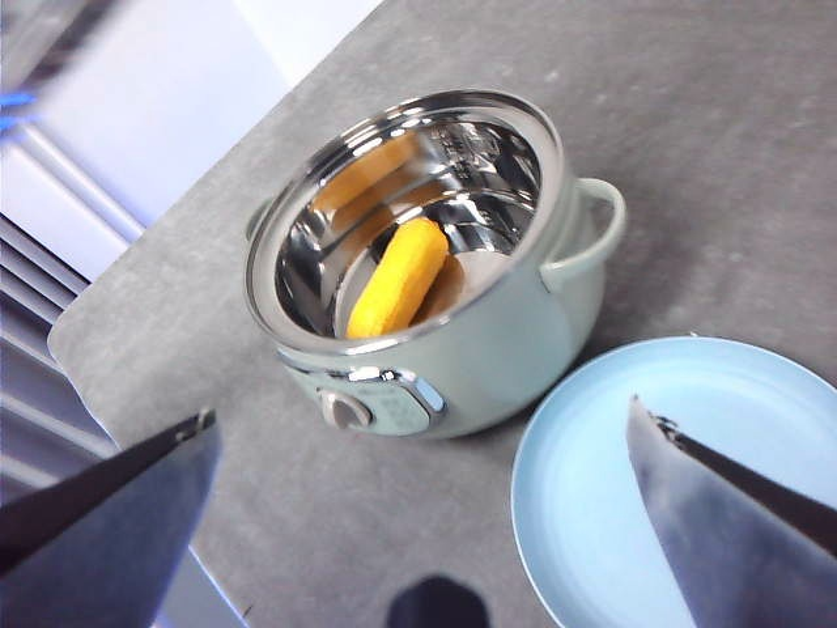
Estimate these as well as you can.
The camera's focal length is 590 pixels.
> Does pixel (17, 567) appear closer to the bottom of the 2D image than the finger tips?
yes
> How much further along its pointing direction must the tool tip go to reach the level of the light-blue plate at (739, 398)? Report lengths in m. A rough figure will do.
0.20
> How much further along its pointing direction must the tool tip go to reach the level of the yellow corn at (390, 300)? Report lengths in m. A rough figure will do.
0.28
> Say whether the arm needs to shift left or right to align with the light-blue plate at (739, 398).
right
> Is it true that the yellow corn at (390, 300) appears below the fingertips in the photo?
no
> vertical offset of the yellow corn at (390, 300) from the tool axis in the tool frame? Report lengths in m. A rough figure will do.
down by 0.07
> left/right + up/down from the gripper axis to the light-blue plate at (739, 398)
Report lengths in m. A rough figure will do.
right by 0.19 / down by 0.11
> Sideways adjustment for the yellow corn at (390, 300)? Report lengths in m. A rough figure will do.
left by 0.03
